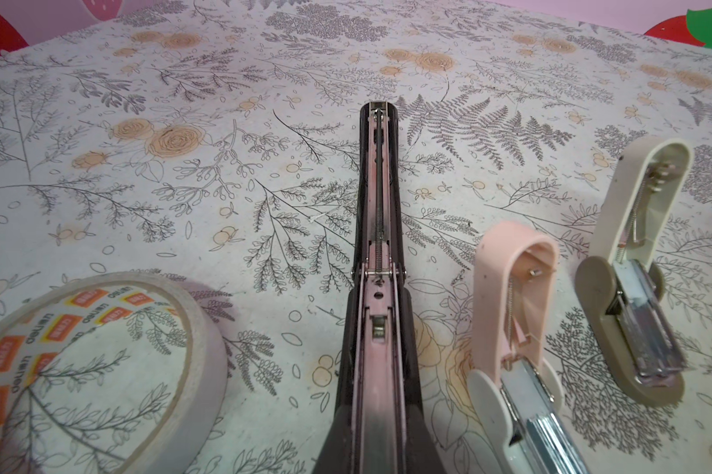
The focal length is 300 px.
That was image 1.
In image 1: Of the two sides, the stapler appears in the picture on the right.
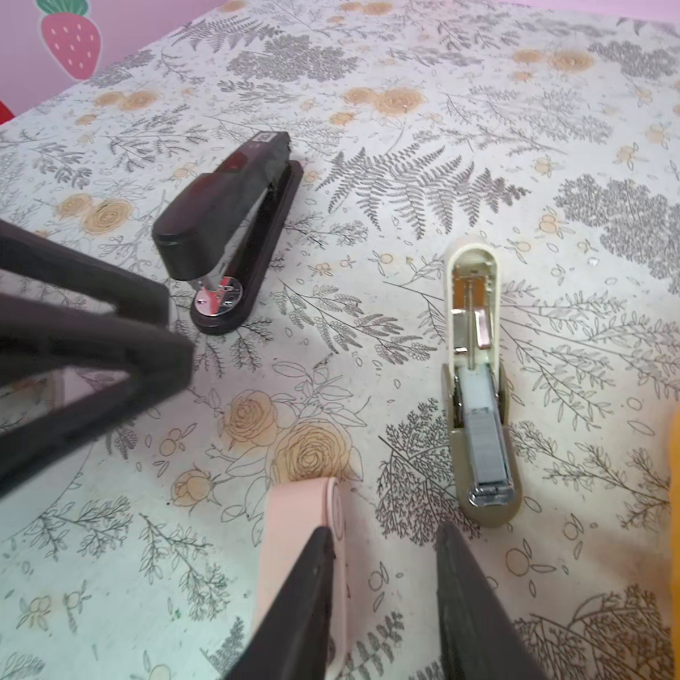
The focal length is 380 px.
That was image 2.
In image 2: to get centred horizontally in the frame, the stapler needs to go right.
